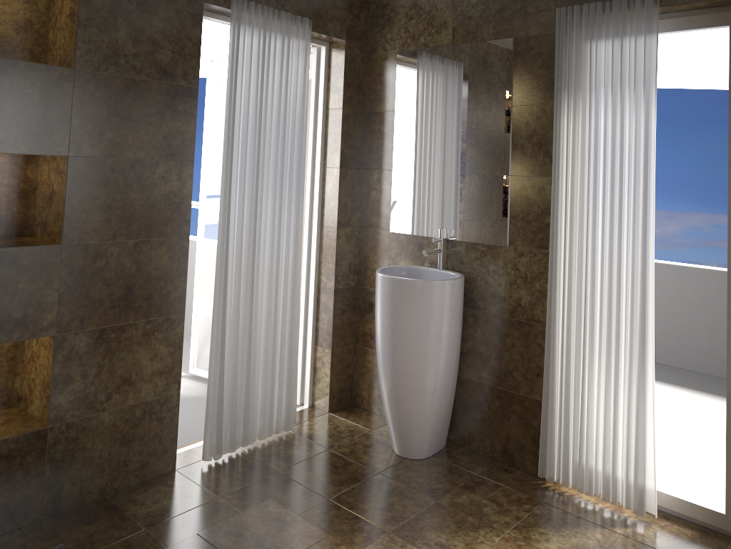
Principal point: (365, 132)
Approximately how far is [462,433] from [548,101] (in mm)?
1784

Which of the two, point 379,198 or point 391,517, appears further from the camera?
point 379,198

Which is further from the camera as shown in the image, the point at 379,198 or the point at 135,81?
the point at 379,198

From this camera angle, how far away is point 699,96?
53.6 feet

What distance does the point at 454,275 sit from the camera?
10.7 ft

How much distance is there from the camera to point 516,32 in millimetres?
3199

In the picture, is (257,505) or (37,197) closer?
(257,505)

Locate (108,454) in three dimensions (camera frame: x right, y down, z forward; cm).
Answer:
(-109, 137, 262)

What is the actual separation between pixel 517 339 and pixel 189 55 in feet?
6.95

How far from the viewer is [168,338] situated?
2.84 metres

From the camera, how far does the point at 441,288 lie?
9.88 feet

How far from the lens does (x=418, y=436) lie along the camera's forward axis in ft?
9.96

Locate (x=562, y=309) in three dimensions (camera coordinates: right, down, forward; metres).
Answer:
(0.92, 0.83, 2.89)

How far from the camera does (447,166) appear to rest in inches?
134

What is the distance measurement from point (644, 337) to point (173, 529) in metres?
2.06

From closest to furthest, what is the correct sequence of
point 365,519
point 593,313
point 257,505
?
point 257,505 → point 365,519 → point 593,313

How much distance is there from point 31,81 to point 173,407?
5.20 ft

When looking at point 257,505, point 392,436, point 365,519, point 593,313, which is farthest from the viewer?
point 392,436

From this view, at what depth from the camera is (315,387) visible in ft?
12.1

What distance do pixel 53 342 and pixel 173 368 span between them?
1.92 feet

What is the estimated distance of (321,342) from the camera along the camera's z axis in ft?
12.1

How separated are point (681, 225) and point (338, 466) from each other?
1570cm

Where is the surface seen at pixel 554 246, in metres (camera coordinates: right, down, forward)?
(0.90, 0.54, 2.93)
